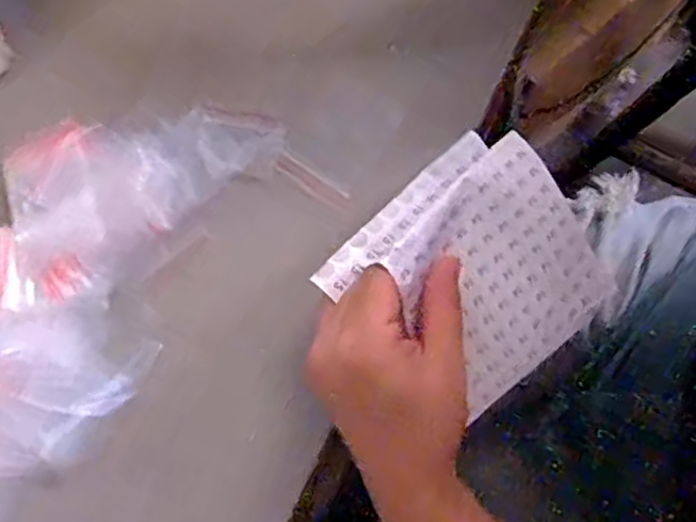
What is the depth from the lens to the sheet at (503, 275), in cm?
37.8
